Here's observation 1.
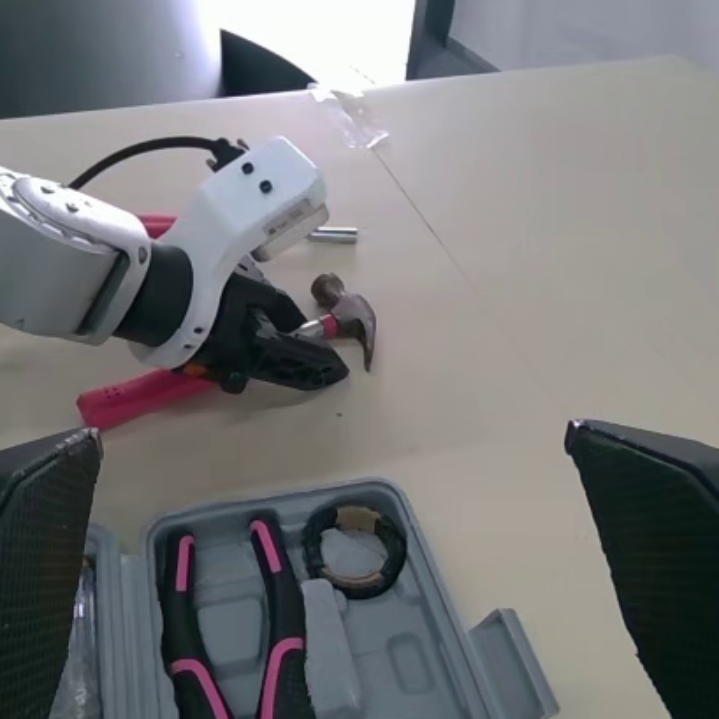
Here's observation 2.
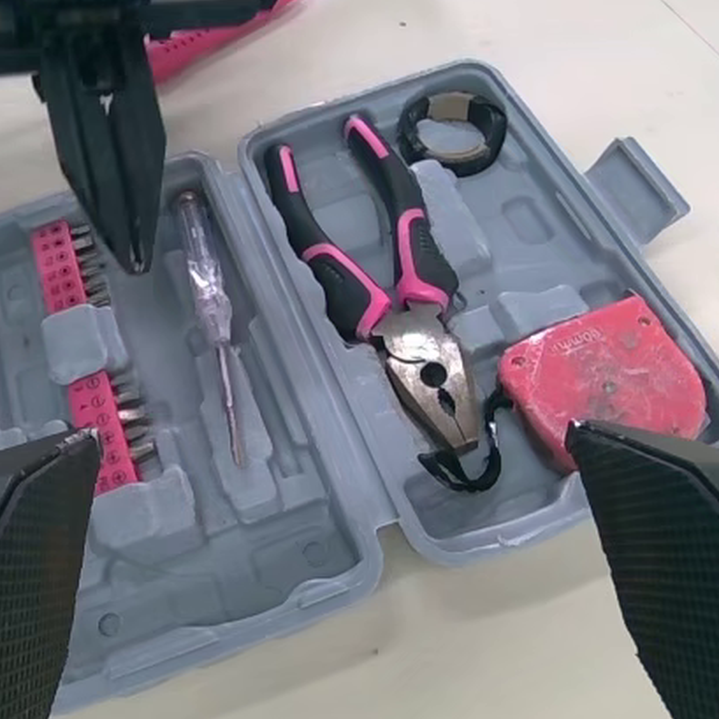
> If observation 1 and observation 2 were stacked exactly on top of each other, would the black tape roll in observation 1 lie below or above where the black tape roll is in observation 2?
Below.
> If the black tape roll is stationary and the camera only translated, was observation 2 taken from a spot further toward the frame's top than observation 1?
No.
